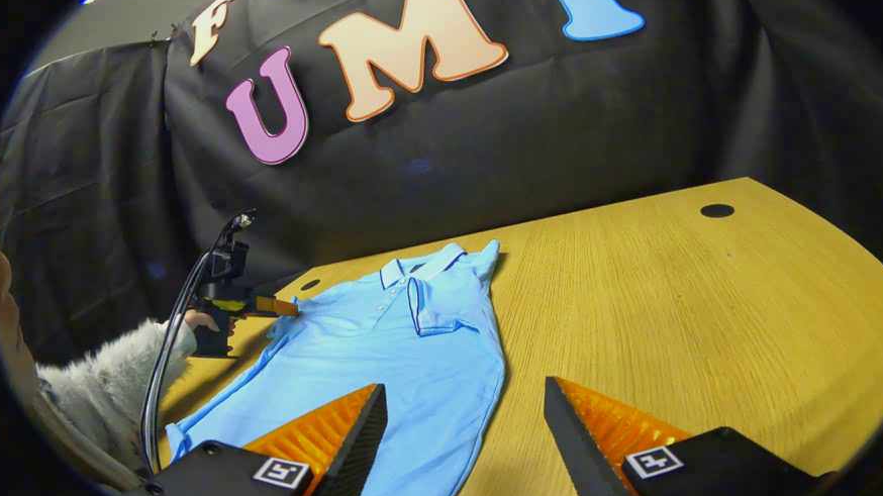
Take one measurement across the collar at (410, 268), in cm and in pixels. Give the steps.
True size ≈ 16.5 cm
Edge pixels: (380, 277), (464, 254)
Size in the image = √((464 − 380)² + (277 − 254)²) = 87 px
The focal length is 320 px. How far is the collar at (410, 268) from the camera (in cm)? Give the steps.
Distance from the camera = focal length × true size / size in the image = 320 × 16.5 / 87 = 60.7 cm
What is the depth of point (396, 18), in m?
0.52
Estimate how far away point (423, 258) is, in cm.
61.9
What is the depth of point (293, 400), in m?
0.29
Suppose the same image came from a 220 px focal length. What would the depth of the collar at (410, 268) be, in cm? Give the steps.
Distance from the camera = focal length × true size / size in the image = 220 × 16.5 / 87 = 41.7 cm
